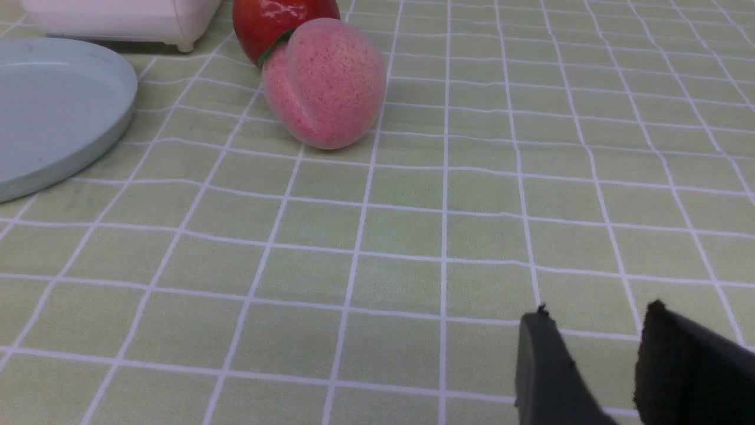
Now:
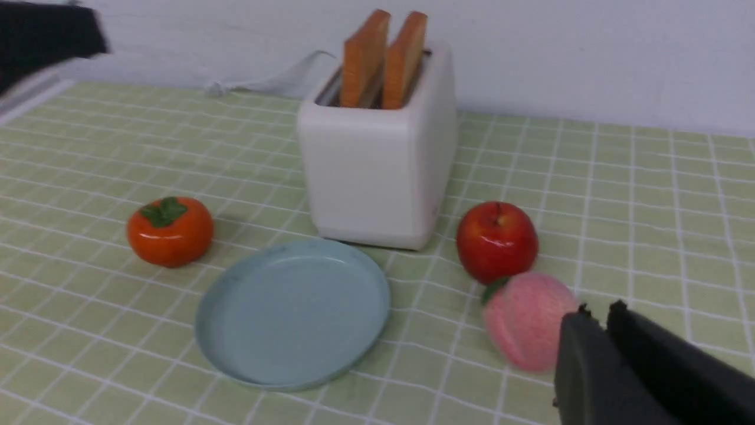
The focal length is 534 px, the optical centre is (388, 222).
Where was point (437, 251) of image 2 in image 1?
[216, 50]
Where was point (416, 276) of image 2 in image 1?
[183, 75]
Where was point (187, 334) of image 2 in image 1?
out of view
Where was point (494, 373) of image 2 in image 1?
[284, 161]
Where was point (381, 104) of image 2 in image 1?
out of view
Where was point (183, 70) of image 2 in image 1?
out of view
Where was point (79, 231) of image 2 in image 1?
out of view
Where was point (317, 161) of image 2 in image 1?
out of view
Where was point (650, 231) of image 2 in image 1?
[468, 26]
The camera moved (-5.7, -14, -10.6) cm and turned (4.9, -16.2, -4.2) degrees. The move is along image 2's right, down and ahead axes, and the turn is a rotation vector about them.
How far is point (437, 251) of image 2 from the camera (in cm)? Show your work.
Same point in image 1: (216, 50)
Lens distortion: small
Without the rotation = (216, 50) rotated by (-4.9, 16.2, 4.2) degrees = (385, 100)
Shift in y = 100 − 251 = -151 px
Pixels from centre = 100 − 222 = -122 px
Depth = (focal length × move down − pixels from centre × move ahead) ÷ shift = (534 × (-14) − (-122) × (-10.6)) ÷ (-151) = (-7476 − 1293.2) ÷ (-151) = -8769.2 ÷ (-151) = 58.1 cm
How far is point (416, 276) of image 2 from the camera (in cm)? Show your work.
Same point in image 1: (183, 75)
Lens distortion: small
Without the rotation = (183, 75) rotated by (-4.9, 16.2, 4.2) degrees = (354, 123)
Shift in y = 123 − 276 = -153 px
Pixels from centre = 123 − 222 = -99 px
Depth = (focal length × move down − pixels from centre × move ahead) ÷ shift = (534 × (-14) − (-99) × (-10.6)) ÷ (-153) = (-7476 − 1049.4) ÷ (-153) = -8525.4 ÷ (-153) = 55.7 cm
